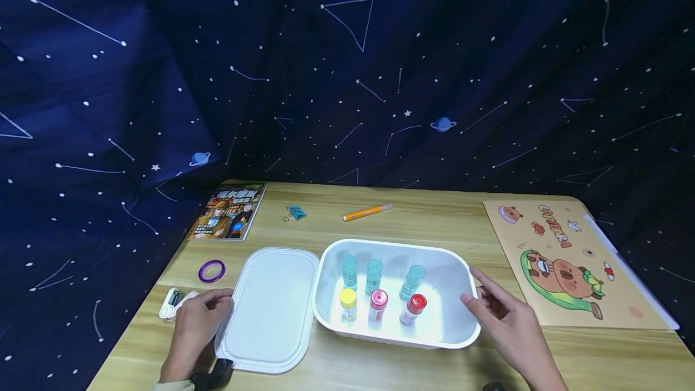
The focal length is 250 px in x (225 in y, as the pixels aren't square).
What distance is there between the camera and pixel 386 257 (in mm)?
486

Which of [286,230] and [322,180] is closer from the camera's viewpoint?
[286,230]

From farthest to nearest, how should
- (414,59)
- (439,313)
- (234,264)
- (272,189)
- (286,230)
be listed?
(272,189)
(286,230)
(234,264)
(439,313)
(414,59)

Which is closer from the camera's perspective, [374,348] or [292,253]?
[374,348]

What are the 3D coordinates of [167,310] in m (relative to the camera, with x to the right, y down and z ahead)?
(-0.329, 0.237, 0.476)

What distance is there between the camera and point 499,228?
616mm

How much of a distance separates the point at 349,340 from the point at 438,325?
164 mm

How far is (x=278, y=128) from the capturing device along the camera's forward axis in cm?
57.6

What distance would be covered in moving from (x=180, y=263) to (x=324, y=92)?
511mm

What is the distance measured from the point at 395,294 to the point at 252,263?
306mm

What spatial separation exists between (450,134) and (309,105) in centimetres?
30.3

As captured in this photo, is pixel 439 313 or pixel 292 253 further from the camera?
pixel 292 253

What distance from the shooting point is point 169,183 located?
59.0 cm

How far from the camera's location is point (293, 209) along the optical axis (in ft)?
2.14

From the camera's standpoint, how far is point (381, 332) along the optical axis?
0.46m

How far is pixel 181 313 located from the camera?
41.5cm

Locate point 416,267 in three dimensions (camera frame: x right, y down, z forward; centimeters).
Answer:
(11.9, 12.9, 41.7)

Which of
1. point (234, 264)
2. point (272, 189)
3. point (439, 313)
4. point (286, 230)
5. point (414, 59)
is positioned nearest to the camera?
point (414, 59)

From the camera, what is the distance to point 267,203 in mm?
688

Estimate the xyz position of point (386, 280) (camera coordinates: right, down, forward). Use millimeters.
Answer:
(89, 194, 525)

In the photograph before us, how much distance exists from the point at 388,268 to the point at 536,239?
14.53 inches

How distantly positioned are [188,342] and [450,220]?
0.58 metres

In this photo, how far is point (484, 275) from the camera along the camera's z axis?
0.39 m
